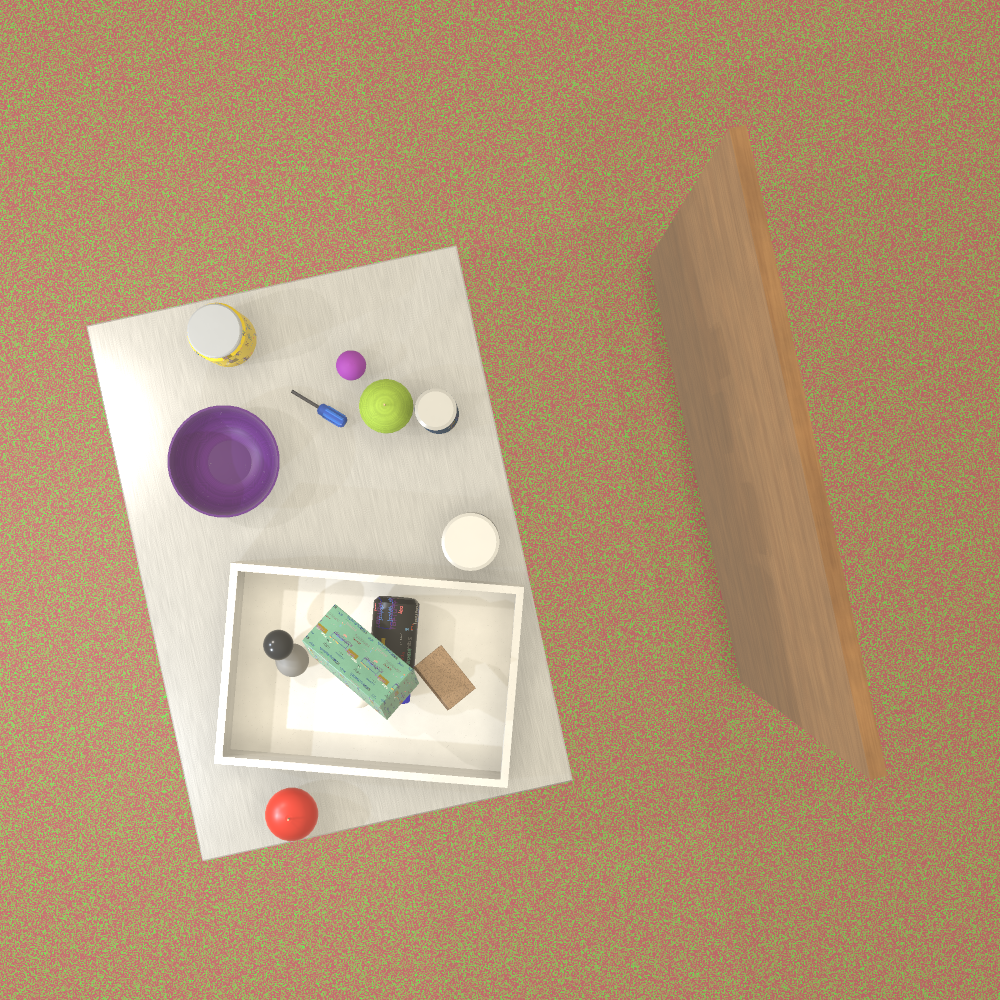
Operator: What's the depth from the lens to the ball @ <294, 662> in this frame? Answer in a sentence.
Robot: Seen from the camera, the ball @ <294, 662> lies at a depth of 2.41 meters.
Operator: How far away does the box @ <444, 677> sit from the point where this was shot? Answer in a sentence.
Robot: From the viewpoint of this photo, the box @ <444, 677> is 2.38 meters away.
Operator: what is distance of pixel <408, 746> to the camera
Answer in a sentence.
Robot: The distance from the camera to pixel <408, 746> is 2.45 meters.
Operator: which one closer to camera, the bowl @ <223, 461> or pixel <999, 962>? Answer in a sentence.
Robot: Between the bowl @ <223, 461> and pixel <999, 962>, the lens is nearest to the bowl @ <223, 461>.
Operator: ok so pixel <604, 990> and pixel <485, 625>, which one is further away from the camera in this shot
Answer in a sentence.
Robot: Checking pixel <604, 990> against pixel <485, 625>, the farther from the camera turns out to be pixel <604, 990>.
